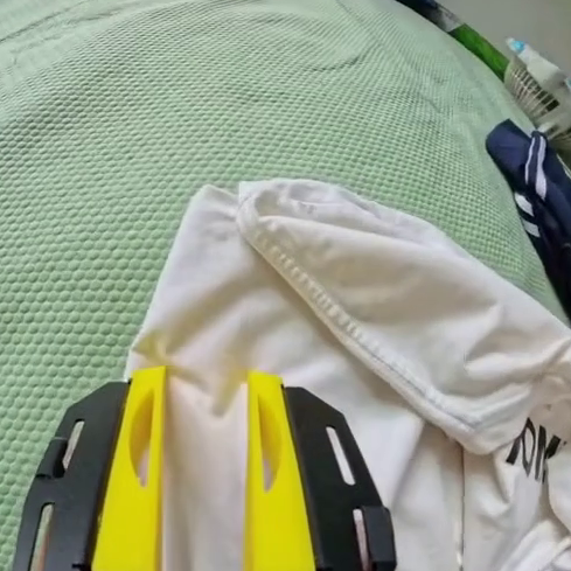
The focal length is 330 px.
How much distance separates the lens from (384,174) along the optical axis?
10.75 inches

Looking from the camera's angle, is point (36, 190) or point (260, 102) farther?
point (260, 102)

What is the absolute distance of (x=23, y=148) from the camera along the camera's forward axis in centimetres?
18.7

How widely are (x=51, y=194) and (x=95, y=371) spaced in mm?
124

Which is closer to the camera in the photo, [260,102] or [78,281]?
[78,281]

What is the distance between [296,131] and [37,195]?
0.195 metres

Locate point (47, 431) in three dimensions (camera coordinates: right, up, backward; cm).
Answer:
(-12.1, -6.8, -12.5)

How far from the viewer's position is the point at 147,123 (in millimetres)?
227

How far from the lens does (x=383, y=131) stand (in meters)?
0.301

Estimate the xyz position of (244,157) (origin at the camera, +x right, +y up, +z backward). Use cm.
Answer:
(-2.5, 9.3, -23.5)

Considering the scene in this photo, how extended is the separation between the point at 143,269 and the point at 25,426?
11.0cm

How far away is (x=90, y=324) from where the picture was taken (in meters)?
0.157

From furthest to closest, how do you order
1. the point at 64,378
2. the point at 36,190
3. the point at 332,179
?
the point at 332,179 → the point at 36,190 → the point at 64,378

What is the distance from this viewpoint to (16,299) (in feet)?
0.483

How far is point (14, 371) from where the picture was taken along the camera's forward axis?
131mm

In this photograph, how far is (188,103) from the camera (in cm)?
24.7

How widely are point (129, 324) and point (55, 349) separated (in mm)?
44

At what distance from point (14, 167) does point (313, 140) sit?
220 millimetres

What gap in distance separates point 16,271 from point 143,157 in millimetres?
113

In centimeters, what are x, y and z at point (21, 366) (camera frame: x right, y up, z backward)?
(-14.0, -3.4, -13.4)

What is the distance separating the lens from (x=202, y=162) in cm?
22.3

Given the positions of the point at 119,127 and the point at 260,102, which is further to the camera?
the point at 260,102

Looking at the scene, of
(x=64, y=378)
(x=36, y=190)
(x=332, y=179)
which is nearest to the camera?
(x=64, y=378)
